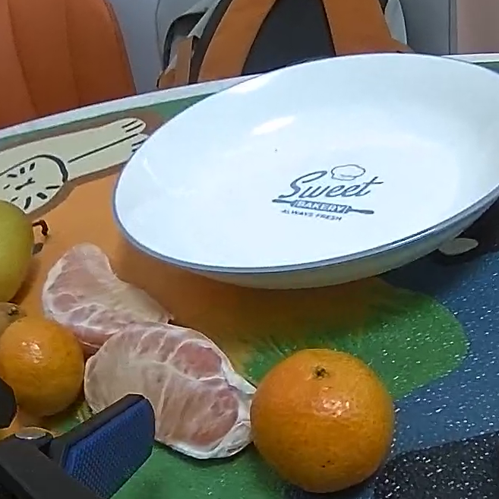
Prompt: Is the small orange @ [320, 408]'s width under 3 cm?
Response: no

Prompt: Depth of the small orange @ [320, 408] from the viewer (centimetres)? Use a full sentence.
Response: The depth of the small orange @ [320, 408] is 14.7 cm.

